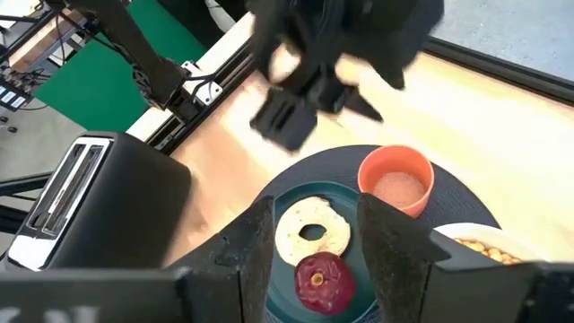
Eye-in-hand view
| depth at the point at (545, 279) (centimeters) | 3.7 |
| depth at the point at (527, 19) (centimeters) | 137.9 |
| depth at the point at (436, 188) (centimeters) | 39.3 |
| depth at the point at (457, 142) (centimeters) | 41.1 |
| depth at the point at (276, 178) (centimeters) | 50.2 |
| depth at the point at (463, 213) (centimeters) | 36.7 |
